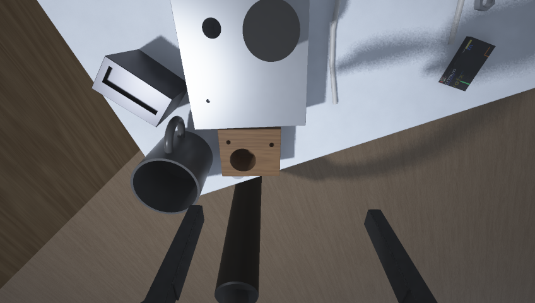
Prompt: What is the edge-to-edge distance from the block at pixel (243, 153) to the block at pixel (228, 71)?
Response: 0.7 centimeters

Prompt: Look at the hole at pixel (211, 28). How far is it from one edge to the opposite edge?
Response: 1.8 centimeters

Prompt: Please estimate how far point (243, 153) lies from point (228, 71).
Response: 13.6 centimeters

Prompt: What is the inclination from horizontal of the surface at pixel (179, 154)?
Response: 90 degrees

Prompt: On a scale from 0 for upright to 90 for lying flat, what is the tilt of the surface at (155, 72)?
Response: 0 degrees

